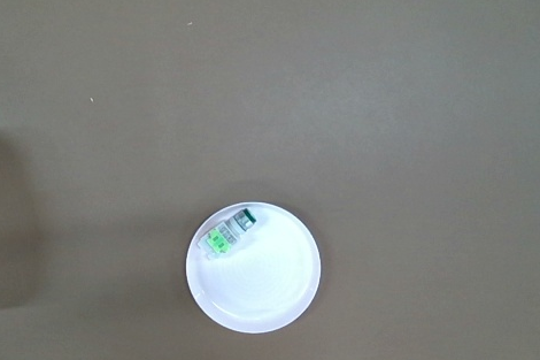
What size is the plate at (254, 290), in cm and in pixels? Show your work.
Physical size ≈ 18.4 cm
Edges: (186, 267), (319, 267)
Size in pixels = 319 - 186 = 133 px
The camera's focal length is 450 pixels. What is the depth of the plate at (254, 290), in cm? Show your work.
Depth = focal length * physical size / size in pixels = 450 * 18.4 / 133 = 62.3 cm
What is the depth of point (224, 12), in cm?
57.9
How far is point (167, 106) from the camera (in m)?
0.599
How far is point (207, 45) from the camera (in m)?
0.586
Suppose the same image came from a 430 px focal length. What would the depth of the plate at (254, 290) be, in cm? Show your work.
Depth = focal length * physical size / size in pixels = 430 * 18.4 / 133 = 59.5 cm
